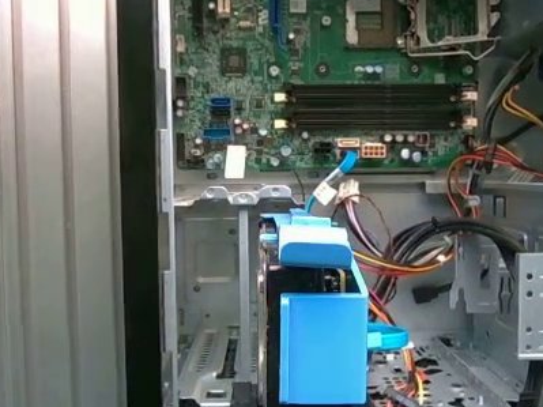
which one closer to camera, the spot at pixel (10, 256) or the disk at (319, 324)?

The disk at (319, 324)

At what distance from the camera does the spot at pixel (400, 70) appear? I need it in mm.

434 millimeters

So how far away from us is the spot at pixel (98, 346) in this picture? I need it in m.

0.462 meters

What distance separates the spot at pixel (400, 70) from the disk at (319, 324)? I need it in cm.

35.2 centimeters

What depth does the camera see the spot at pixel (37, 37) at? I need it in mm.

445 millimeters

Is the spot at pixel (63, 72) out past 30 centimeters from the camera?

Yes

